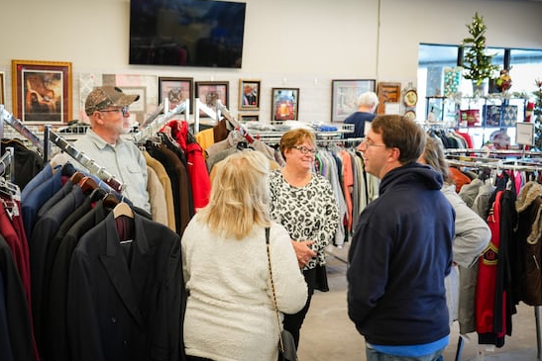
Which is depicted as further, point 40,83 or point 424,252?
point 40,83

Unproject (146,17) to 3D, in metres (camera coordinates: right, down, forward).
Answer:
(-1.59, -2.09, 7.82)

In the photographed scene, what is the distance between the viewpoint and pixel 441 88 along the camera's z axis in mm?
10485

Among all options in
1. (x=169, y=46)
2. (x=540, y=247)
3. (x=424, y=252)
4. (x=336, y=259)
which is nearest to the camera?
(x=424, y=252)

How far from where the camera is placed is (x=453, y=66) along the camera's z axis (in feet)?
34.8

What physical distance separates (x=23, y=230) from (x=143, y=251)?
0.43m

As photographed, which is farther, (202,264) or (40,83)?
(40,83)

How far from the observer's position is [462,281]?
363 cm

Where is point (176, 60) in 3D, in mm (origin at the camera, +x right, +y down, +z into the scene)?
(-1253, -1595, 8171)

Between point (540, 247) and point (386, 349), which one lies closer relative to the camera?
point (386, 349)

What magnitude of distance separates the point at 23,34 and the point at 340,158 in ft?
14.0

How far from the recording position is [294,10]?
8.91 meters

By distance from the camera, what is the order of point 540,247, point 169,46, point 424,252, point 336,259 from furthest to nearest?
point 169,46
point 336,259
point 540,247
point 424,252

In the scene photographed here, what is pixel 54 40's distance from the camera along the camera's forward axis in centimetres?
748

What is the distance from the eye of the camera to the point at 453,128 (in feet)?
29.8

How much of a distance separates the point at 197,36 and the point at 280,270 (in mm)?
6475

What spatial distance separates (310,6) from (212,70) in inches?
71.7

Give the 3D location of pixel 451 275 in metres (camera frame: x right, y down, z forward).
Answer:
(0.96, 0.51, 3.32)

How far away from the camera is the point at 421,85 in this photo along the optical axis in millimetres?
10354

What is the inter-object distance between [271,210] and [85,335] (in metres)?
1.43

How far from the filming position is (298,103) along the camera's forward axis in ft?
29.9

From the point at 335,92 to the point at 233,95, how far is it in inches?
65.0

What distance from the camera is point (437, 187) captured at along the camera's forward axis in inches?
90.7
